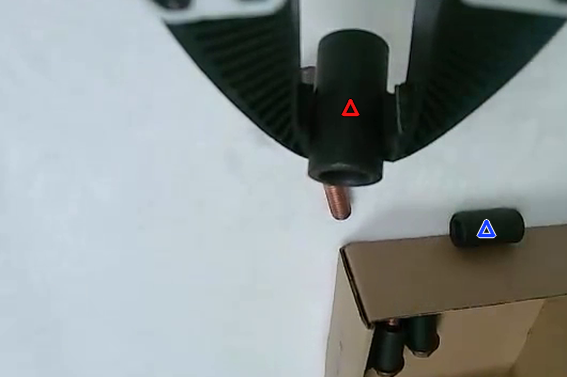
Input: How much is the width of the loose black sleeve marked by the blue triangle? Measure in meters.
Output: 0.020 meters
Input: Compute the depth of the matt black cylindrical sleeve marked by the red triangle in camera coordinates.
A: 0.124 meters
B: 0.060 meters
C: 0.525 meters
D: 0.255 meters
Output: A: 0.124 meters
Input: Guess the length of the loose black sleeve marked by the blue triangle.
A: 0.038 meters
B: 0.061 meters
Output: A: 0.038 meters
